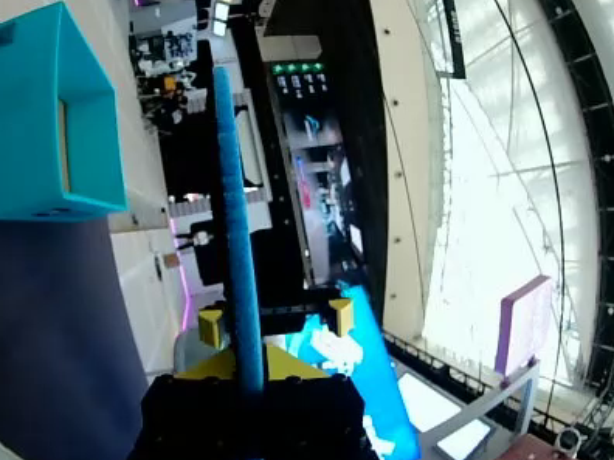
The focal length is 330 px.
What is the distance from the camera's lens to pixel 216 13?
600.5 cm

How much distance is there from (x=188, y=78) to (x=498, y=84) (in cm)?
604.7

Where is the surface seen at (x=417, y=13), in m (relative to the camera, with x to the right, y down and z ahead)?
(2.132, -3.774, 4.676)

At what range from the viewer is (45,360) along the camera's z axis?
360 mm

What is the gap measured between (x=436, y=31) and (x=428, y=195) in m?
3.052

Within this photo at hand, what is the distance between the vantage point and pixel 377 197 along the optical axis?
658.7 centimetres

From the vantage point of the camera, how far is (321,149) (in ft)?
22.316

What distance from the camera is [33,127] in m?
0.276

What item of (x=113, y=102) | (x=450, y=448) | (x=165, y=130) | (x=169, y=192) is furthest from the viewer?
(x=169, y=192)

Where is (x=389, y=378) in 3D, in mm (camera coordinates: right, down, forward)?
(453, 769, 1555)

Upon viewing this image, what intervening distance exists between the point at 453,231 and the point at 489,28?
11.257 feet

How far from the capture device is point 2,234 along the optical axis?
1.018 ft

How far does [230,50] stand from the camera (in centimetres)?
645.2

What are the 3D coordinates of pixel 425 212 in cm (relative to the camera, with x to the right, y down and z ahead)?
(227.8, -30.7, 598.9)

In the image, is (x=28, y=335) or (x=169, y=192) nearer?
(x=28, y=335)

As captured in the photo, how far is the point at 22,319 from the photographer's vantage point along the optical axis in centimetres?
32.4

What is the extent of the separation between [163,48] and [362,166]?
4955mm

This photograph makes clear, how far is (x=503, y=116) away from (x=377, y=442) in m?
4.670

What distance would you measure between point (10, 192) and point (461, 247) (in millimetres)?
5765

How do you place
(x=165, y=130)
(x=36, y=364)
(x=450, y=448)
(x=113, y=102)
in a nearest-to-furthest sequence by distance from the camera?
(x=36, y=364) < (x=113, y=102) < (x=450, y=448) < (x=165, y=130)

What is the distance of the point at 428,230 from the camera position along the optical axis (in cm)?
596.5

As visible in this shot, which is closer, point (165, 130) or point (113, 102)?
point (113, 102)
